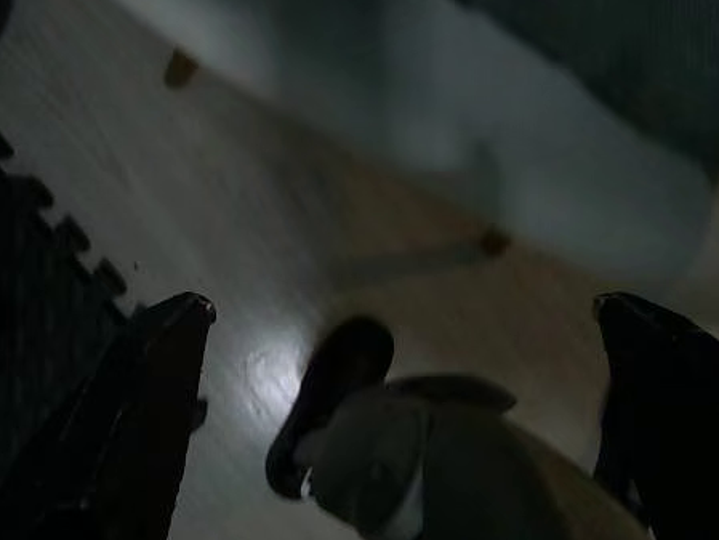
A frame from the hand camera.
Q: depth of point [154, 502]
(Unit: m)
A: It's roughly 0.083 m from the lens.
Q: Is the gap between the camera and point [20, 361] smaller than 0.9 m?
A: yes
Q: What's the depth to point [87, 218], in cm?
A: I'd say 61.8 cm.
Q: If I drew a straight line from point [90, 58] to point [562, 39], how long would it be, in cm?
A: I'd say 55.9 cm.
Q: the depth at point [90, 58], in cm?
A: Around 60.7 cm.
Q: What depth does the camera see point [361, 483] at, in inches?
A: 11.7 in from the camera.
